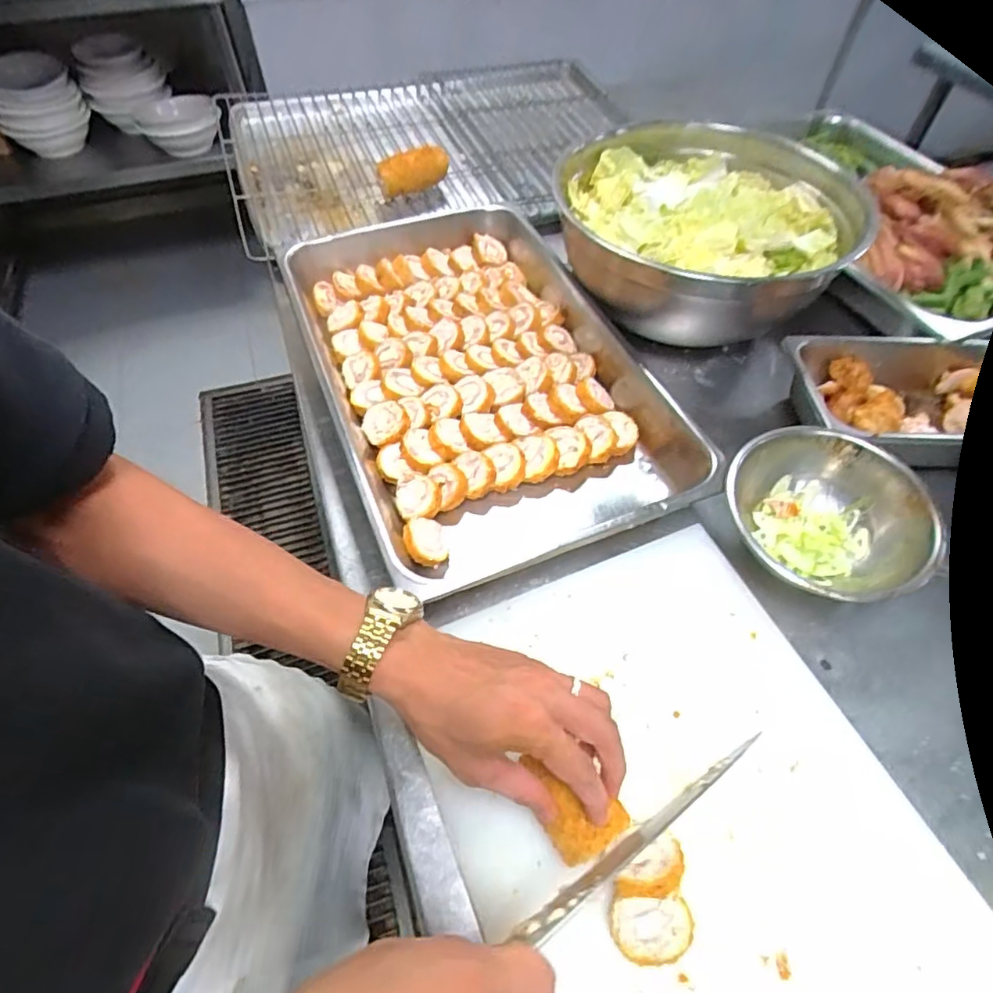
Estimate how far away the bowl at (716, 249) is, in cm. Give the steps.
Edges: (562, 227), (878, 227)
Physical size ~ 38.5 cm
Apparent size = 878 - 562 = 316 px
Focal length ~ 580 px
Distance = focal length * physical size / apparent size = 580 * 38.5 / 316 = 70.7 cm
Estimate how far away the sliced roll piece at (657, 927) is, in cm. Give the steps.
Edges: (609, 928), (694, 928)
Physical size ~ 5.3 cm
Apparent size = 694 - 609 = 85 px
Distance = focal length * physical size / apparent size = 580 * 5.3 / 85 = 36.2 cm
